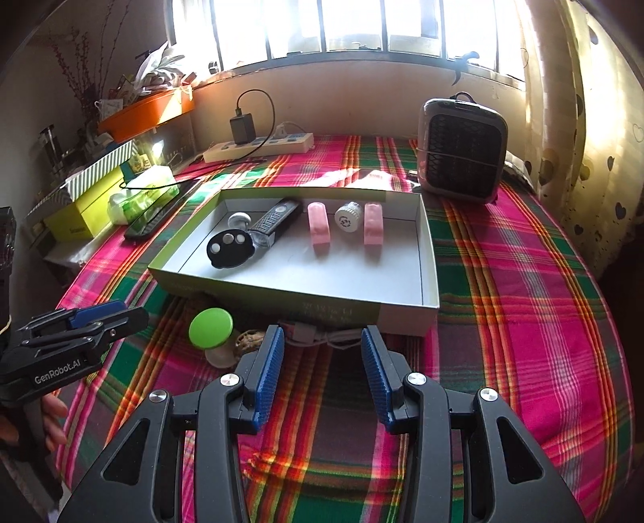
**Question:** Which of the power strip or the walnut could a straight wire from the camera reach using the shorter length?
**Answer:** the walnut

**Question:** If the arm reached for the image centre instead of the green-topped knob, which way would it need to shift to reach the green-topped knob, left or right?
**Answer:** left

**Question:** To find the small white cap at [348, 219] in the image after spotting the grey heater, should I look left or right?
**Answer:** left

**Question:** If this photo is mirrored horizontally, which side of the power strip will the grey heater be on, left or right?
**Answer:** left

**Question:** Were both items moved onto the same ray from the camera without changing their distances, which would be the occluder, the small white cap at [348, 219] or the power strip?
**Answer:** the small white cap

**Question:** To drag the green-topped knob away from the centre of the photo, which way should it be pulled, right or left?
**Answer:** left

